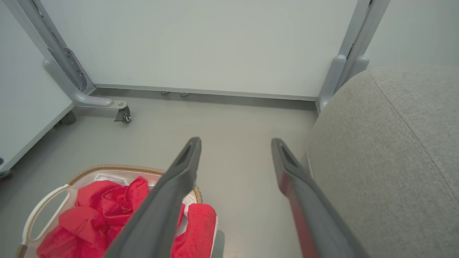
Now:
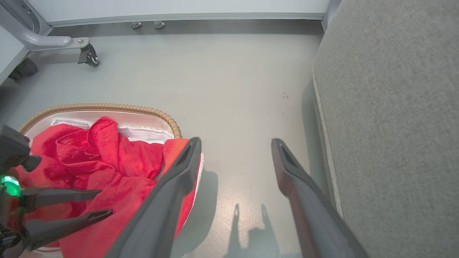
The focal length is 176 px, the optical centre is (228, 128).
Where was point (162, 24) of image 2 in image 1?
[187, 93]
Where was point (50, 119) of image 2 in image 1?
[94, 174]
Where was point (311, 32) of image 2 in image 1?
[308, 109]
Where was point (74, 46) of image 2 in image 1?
[113, 107]
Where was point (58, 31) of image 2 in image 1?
[100, 91]
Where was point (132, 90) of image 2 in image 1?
[156, 148]
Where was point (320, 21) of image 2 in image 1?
[313, 102]
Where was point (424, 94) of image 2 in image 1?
[372, 194]
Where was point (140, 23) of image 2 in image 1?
[168, 91]
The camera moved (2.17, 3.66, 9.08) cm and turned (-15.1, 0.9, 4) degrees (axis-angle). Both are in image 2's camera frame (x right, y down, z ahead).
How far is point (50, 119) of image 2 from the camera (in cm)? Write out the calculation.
Match in image 1: (94, 174)
Lens distortion: too large to triangulate
Depth ≈ 30.2 cm
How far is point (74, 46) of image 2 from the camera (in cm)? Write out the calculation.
Match in image 1: (113, 107)
Lens distortion: too large to triangulate
Depth ≈ 51.4 cm
